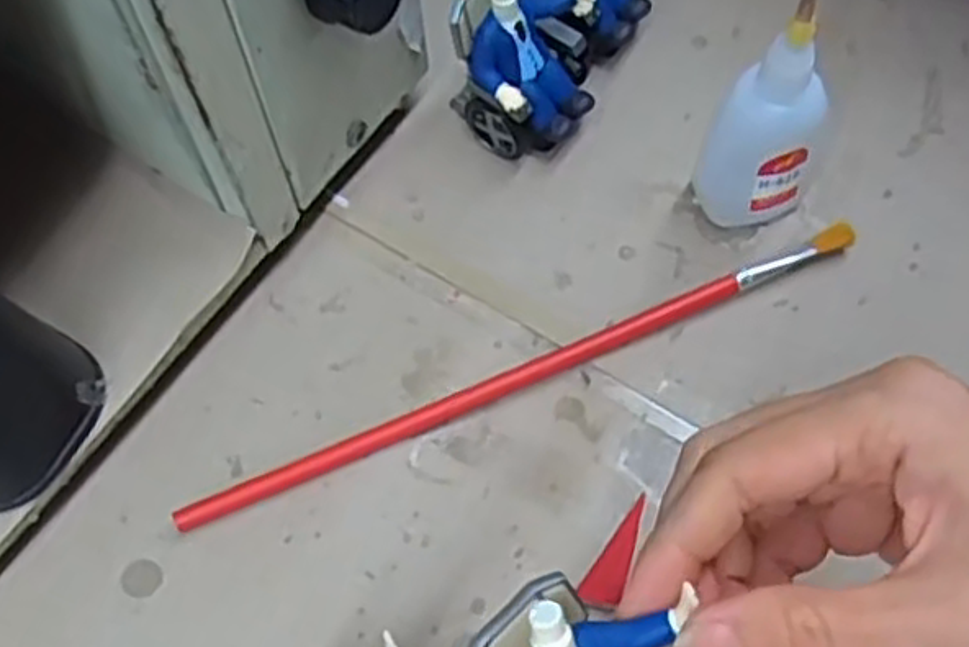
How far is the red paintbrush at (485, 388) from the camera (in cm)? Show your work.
Opposite edges: (175, 525), (855, 232)
Actual span across the view: about 26.2 cm
Span in pixels = sqrt((855 - 175)^2 + (525 - 232)^2) = 740 px
Focal length: about 1050 px
Distance = focal length * actual span / span in pixels = 1050 * 26.2 / 740 = 37.2 cm
